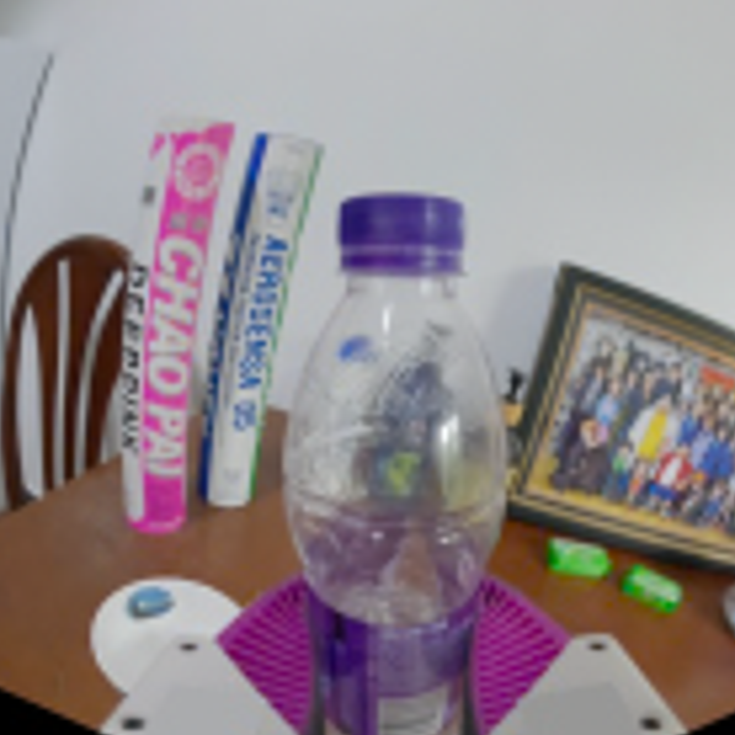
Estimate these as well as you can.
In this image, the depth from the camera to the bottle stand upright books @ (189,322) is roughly 361 mm.
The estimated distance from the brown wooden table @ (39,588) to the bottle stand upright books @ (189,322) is 274 mm.
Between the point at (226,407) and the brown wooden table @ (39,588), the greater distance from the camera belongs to the point at (226,407).
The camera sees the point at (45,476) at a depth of 748 mm.
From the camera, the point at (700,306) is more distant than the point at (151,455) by 159 mm.
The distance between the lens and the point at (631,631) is 395 mm.
